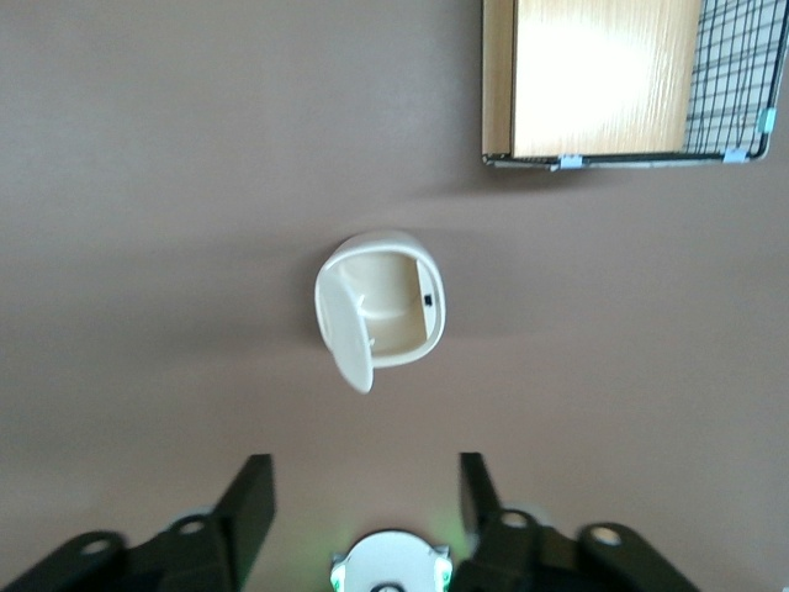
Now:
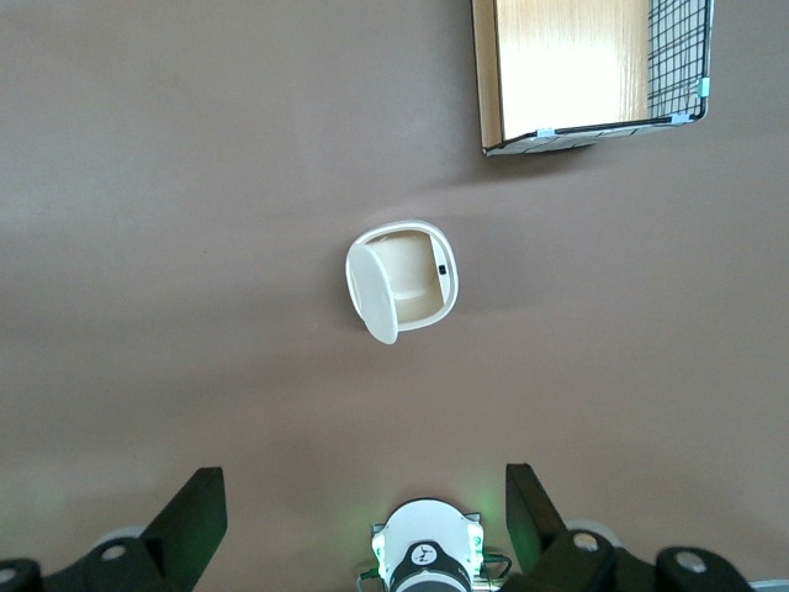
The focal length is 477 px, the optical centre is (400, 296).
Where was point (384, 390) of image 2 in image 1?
[352, 415]
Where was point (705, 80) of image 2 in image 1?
[771, 112]
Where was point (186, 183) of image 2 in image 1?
[131, 170]
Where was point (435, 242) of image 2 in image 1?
[422, 268]
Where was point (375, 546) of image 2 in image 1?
[334, 579]
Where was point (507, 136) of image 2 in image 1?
[517, 152]
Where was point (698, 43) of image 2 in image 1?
[767, 64]
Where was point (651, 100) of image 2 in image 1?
[690, 123]
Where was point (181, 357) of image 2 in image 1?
[122, 368]
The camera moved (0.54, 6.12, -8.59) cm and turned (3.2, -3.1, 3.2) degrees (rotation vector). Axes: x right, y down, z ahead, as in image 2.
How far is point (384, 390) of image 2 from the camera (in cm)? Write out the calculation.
In image 1: (352, 415)
Lens distortion: small
Without the rotation = (352, 415) rotated by (-3.2, 3.1, -3.2) degrees = (385, 445)
Disparity in y = 445 − 390 = 55 px
Pixels from centre = 445 − 296 = 149 px
Depth = (focal length × move down − pixels from centre × move ahead) ÷ disparity = (477 × 6.12 − 149 × (-8.59)) ÷ 55 = (2919.24 − (-1279.91)) ÷ 55 = 4199.15 ÷ 55 = 76.3 cm
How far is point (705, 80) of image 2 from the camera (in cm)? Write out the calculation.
In image 1: (771, 112)
Lens distortion: small
Without the rotation = (771, 112) rotated by (-3.2, 3.1, -3.2) degrees = (795, 113)
Disparity in x = 795 − 705 = 90 px
Pixels from centre = 795 − 400 = 395 px
Depth = (focal length × move right − pixels from centre × move ahead) ÷ disparity = (477 × 0.54 − 395 × (-8.59)) ÷ 90 = (257.58 − (-3393.05)) ÷ 90 = 3650.63 ÷ 90 = 40.6 cm
